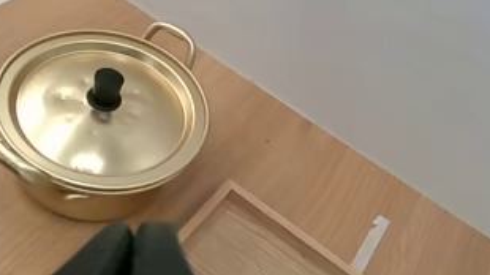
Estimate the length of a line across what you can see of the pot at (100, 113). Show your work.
True size ≈ 16.3 cm
Edge pixels: (0, 135), (207, 113)
Size in pixels = sqrt((207 - 0)^2 + (135 - 113)^2) = 208 px
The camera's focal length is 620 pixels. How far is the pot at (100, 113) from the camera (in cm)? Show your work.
Distance = focal length * true size / size in pixels = 620 * 16.3 / 208 = 48.6 cm
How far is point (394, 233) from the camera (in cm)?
56.2
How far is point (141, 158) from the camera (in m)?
0.459
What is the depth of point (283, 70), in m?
0.632
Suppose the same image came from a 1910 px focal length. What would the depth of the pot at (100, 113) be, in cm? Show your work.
Distance = focal length * true size / size in pixels = 1910 * 16.3 / 208 = 149.7 cm
